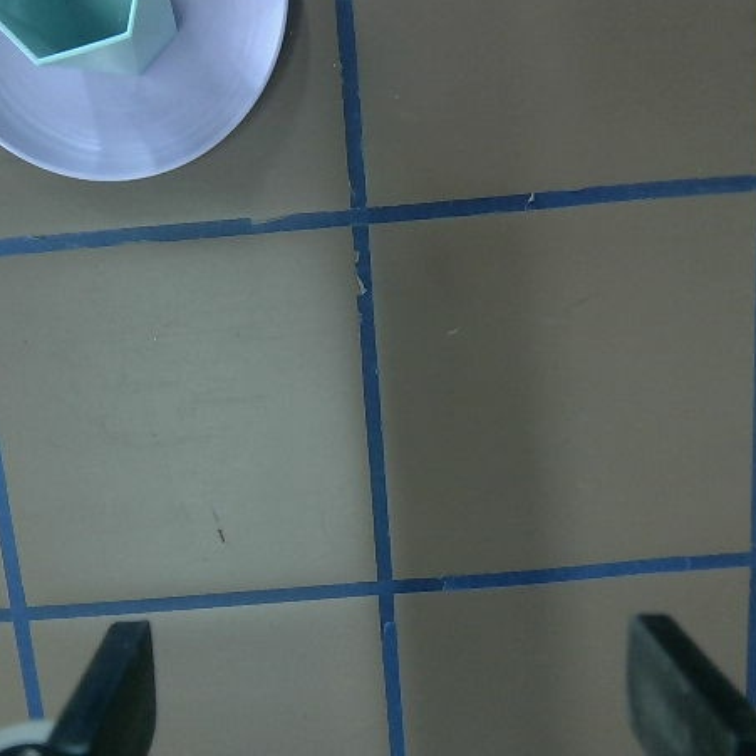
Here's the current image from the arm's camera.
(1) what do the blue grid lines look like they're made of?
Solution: Blue adhesive tape
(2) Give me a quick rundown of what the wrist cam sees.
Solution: A flat grey-brown surface is marked off into a grid with blue lines. A pale lavender plate with a mint-green angular container on it is partly in view at the top left. Two dark gripper fingers show at the bottom, with part of a whitish rounded object in the bottom left corner.
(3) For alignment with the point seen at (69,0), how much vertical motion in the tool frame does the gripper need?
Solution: Up 22.4 cm
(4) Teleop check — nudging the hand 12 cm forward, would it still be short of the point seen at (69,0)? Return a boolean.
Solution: True
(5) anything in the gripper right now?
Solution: No, nothing between the fingers
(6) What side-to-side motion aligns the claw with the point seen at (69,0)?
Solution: Left 15.7 cm
